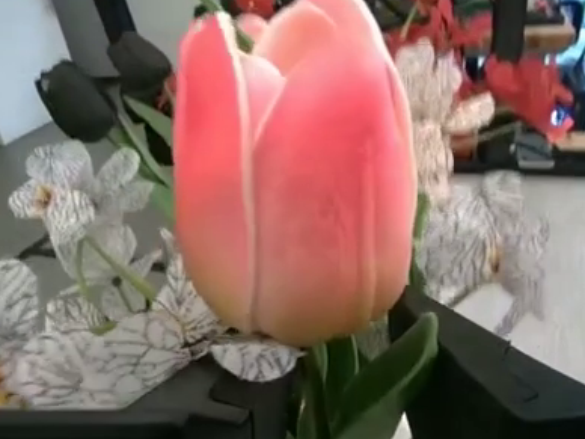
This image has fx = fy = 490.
Judging by eye, the pink tulip bud at pixel <294, 163> is 2.9 inches from the camera.
From the hand's current position, the pink tulip bud at pixel <294, 163> is to the left.
Looking through the wrist camera, the vertical separation between the gripper's forward line and the pink tulip bud at pixel <294, 163> is 1.5 inches up.
